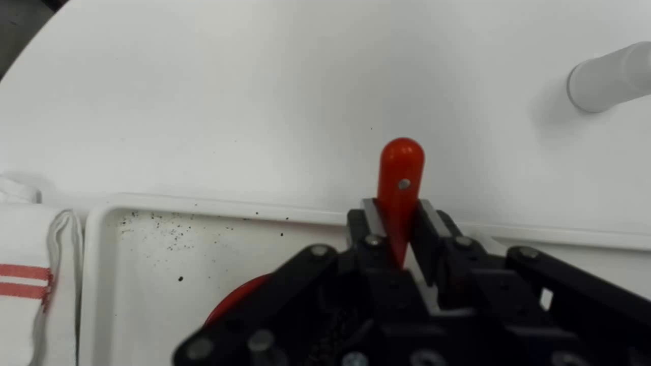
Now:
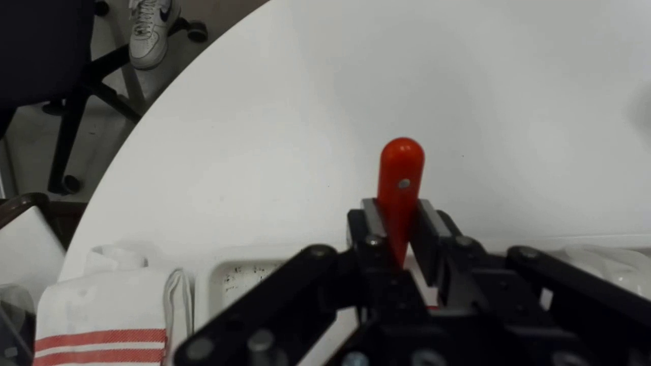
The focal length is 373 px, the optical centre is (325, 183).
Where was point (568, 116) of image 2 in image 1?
[476, 104]
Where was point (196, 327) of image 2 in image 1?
[85, 267]
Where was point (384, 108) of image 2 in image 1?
[303, 67]
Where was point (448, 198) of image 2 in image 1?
[350, 169]
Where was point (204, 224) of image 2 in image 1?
[104, 163]
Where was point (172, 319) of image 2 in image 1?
[59, 258]
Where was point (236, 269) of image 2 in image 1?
[133, 213]
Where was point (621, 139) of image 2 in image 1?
[516, 134]
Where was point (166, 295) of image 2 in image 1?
[51, 235]
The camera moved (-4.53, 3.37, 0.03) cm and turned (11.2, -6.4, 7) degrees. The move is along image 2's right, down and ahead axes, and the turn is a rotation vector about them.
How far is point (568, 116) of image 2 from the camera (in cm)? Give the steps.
Match in image 1: (476, 104)
Lens distortion: small
With the camera's turn undone = (476, 104) rotated by (-11.2, 6.4, -7) degrees = (515, 155)
Parallax in x = 515 - 568 = -53 px
Pixels from centre = 515 - 325 = 190 px
Depth = (focal length · move right - pixels from centre · move ahead) / parallax = (373 · (-4.53) - 190 · 0.03) / (-53) = (-1689.69 - 5.7) / (-53) = -1695.39 / (-53) = 32.0 cm
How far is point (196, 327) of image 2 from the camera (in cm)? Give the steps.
Match in image 1: (85, 267)
Lens distortion: small
With the camera's turn undone = (85, 267) rotated by (-11.2, 6.4, -7) degrees = (142, 367)
Parallax in x = 142 - 196 = -54 px
Pixels from centre = 142 - 325 = -183 px
Depth = (focal length · move right - pixels from centre · move ahead) / parallax = (373 · (-4.53) - (-183) · 0.03) / (-54) = (-1689.69 - (-5.49)) / (-54) = -1684.2 / (-54) = 31.2 cm
